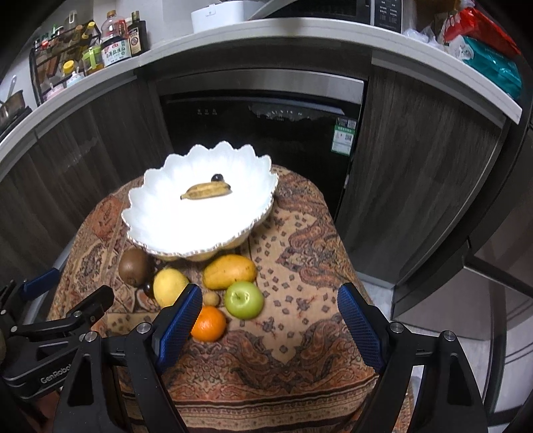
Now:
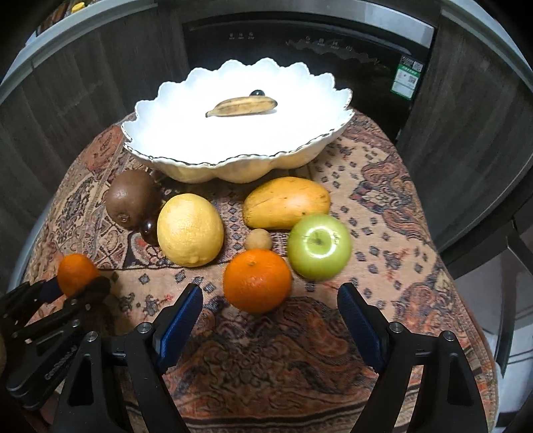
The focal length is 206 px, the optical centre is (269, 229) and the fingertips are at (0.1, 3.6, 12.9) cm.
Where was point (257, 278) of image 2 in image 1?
[204, 322]
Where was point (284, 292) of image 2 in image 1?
[221, 327]
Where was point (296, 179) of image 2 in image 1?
[232, 256]
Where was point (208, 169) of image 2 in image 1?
[178, 256]
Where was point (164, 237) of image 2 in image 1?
[157, 295]
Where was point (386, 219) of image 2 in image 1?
[302, 275]
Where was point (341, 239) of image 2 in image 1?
[252, 296]
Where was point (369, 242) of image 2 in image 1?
[286, 293]
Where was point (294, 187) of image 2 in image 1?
[230, 263]
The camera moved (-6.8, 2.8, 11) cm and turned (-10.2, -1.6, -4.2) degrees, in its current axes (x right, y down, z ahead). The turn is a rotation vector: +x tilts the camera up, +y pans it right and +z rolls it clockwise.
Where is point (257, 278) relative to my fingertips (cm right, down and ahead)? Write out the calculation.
Match in image 1: (204, 322)
Lens distortion: too large to triangulate
Depth ≈ 12.7 cm
Right of the camera = (x - centre x) · depth / focal length = (257 - 269) · 12.7 / 206 = -0.7 cm
Down from the camera = (y - centre y) · depth / focal length = (278 - 229) · 12.7 / 206 = 3.0 cm
Offset = (right, down, depth) - fingertips = (-0.7, 3.0, 12.7) - (0.1, 3.6, 12.9) = (-0.8, -0.6, -0.2) cm
Between the fingers? yes
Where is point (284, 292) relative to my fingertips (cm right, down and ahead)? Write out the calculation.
Match in image 1: (221, 327)
Lens distortion: too large to triangulate
Depth ≈ 13.1 cm
Right of the camera = (x - centre x) · depth / focal length = (284 - 269) · 13.1 / 206 = 1.0 cm
Down from the camera = (y - centre y) · depth / focal length = (292 - 229) · 13.1 / 206 = 4.0 cm
Offset = (right, down, depth) - fingertips = (1.0, 4.0, 13.1) - (0.1, 3.6, 12.9) = (0.9, 0.4, 0.2) cm
Between the fingers? yes
